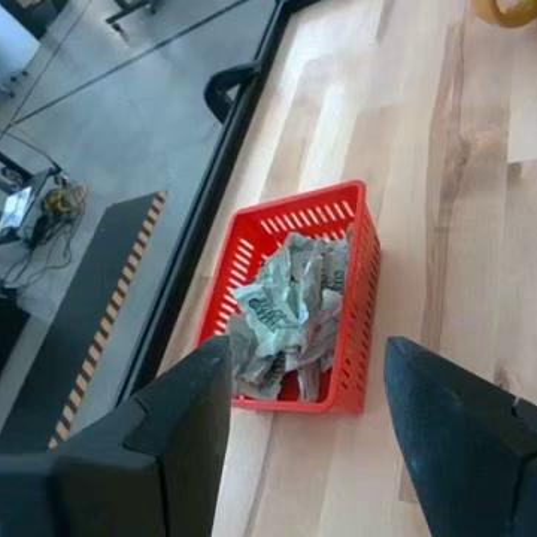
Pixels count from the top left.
tool tip to the basket at x=318, y=214: 246 millimetres.
